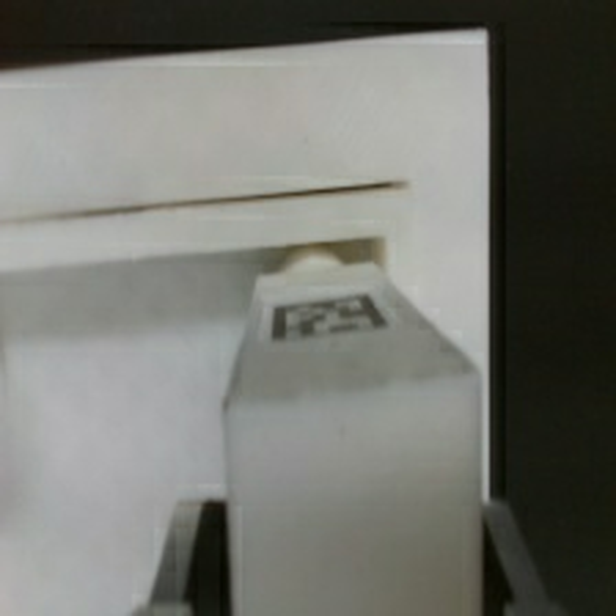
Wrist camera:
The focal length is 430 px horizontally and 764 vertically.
camera depth of the point at (x=578, y=70): 14 centimetres.
pixel of the leg: (x=350, y=441)
